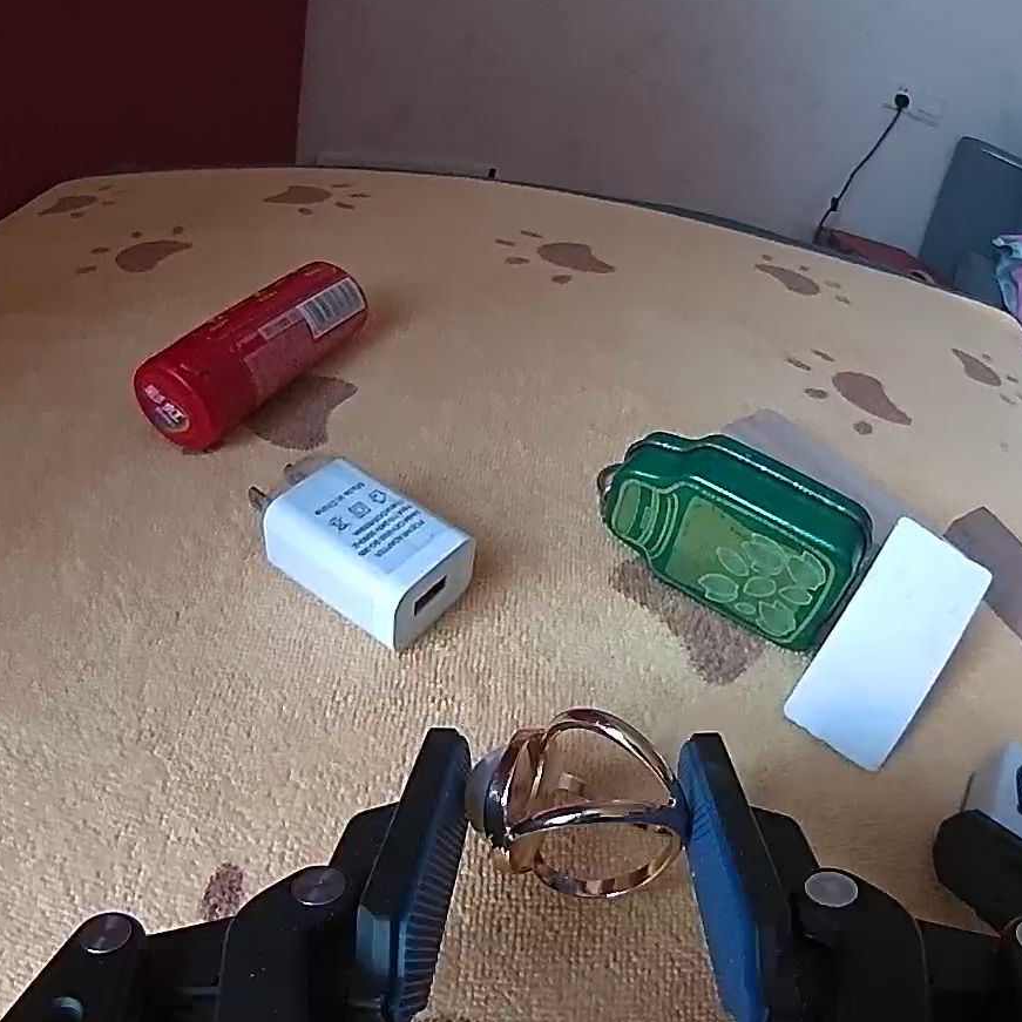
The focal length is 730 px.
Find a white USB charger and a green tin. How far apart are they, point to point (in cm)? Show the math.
White USB charger: at (356, 542), depth ~ 15.6 cm
Green tin: at (740, 532), depth ~ 17.0 cm
Offset across the image ~ 8.9 cm
Depth offset = 17.0 - 15.6 = 1.4 cm
Distance = sqrt(offset across the image**2 + depth offset**2) = sqrt(8.9**2 + 1.4**2) = 9.0 cm
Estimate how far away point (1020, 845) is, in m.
0.122
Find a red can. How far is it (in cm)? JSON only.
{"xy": [225, 367], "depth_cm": 19.1}
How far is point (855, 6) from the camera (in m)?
1.197
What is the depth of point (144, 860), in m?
0.114
